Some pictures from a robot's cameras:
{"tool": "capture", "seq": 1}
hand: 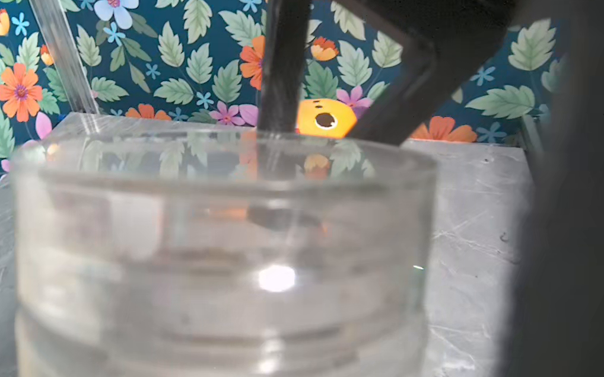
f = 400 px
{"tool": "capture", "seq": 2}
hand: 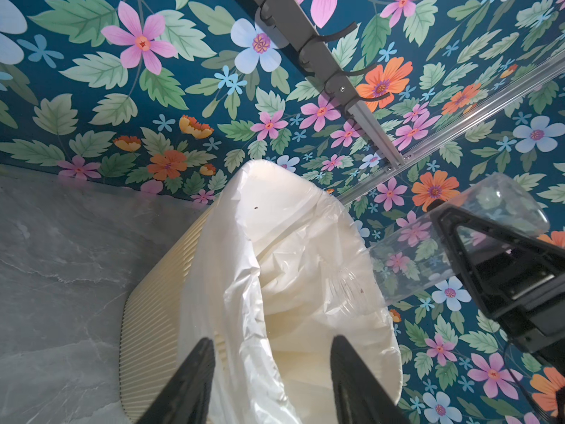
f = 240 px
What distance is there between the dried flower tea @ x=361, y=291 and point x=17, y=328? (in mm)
429
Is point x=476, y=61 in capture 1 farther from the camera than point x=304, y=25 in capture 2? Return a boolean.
False
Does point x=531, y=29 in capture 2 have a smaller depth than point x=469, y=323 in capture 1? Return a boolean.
False
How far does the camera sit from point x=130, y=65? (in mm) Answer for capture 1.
645
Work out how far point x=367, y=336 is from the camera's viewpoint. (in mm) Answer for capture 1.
79
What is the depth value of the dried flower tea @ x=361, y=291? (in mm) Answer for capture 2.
338
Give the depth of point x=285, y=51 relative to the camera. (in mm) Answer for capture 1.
102
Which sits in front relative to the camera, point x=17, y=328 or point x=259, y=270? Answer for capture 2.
point x=259, y=270
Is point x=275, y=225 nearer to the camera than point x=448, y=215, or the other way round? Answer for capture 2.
point x=448, y=215
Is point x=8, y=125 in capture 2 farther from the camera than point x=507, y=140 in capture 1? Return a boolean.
False
